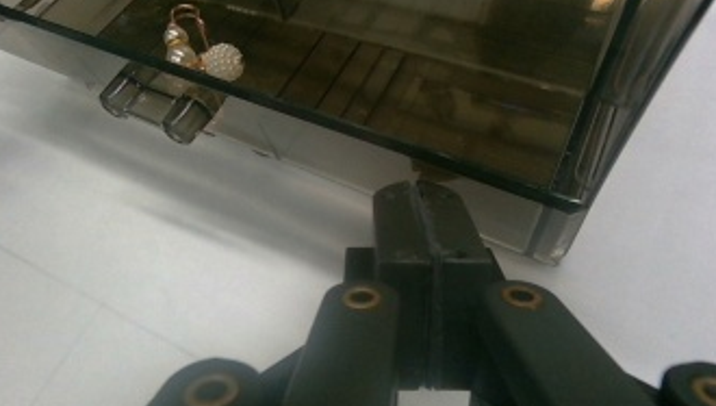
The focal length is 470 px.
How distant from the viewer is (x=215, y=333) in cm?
15.7

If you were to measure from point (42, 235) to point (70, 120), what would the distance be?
5.8 centimetres

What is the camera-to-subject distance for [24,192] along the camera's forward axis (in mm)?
200

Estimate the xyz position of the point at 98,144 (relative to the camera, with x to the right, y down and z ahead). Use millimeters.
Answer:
(-112, -25, 205)

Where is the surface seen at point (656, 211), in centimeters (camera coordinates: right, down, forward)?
(9.7, 0.3, 14.9)

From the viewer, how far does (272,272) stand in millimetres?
164

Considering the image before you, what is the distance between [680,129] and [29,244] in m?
0.25

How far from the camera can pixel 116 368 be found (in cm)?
15.8

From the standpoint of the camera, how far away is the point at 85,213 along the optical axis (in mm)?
189

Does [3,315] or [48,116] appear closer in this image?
[3,315]

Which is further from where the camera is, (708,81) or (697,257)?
(708,81)

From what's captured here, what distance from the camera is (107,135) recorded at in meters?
0.21

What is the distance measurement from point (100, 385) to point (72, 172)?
92mm

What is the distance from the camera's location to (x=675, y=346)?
0.13m

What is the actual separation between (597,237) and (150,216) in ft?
0.53

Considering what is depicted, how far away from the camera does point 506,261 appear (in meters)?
0.15

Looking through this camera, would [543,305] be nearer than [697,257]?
Yes
